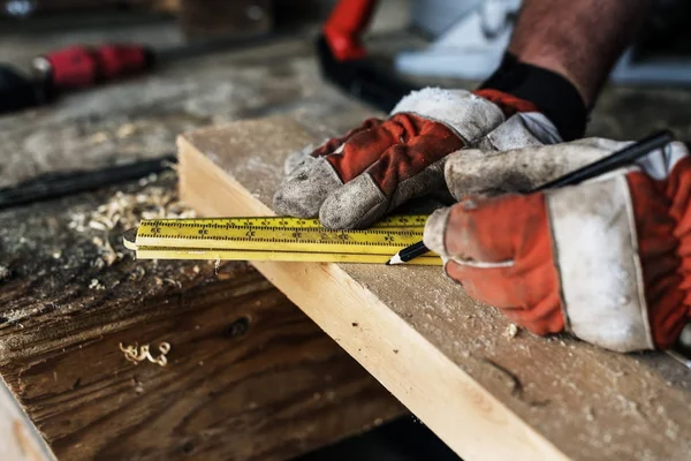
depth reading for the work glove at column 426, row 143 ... 24.2 inches
